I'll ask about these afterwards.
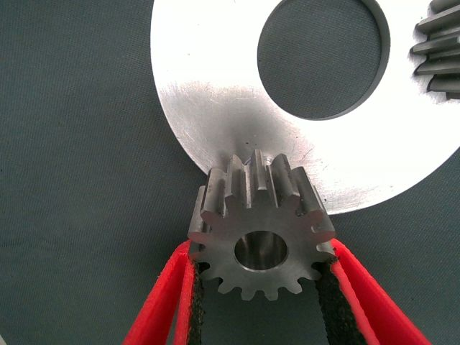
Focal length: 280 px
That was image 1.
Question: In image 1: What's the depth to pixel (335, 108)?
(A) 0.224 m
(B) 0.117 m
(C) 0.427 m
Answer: B

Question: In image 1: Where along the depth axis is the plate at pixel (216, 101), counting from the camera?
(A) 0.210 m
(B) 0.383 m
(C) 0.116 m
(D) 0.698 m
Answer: C

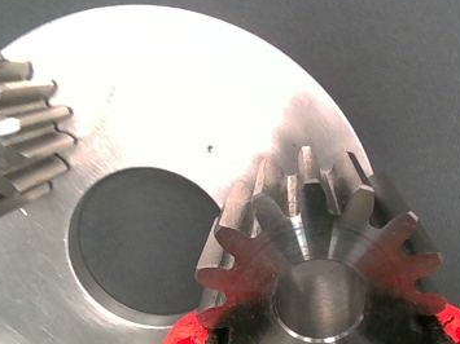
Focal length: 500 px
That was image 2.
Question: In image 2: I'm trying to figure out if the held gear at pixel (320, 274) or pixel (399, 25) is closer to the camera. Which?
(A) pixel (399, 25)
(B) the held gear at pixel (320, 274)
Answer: B

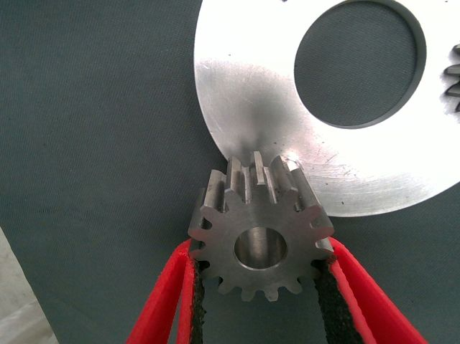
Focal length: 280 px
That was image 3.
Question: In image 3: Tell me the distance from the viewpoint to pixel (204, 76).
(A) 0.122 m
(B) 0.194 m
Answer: A

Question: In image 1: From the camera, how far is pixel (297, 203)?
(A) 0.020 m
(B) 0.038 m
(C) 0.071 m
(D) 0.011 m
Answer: C

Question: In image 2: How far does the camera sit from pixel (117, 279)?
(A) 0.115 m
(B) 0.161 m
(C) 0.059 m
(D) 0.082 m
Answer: B

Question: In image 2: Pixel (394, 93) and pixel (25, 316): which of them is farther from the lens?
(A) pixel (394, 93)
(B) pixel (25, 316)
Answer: B

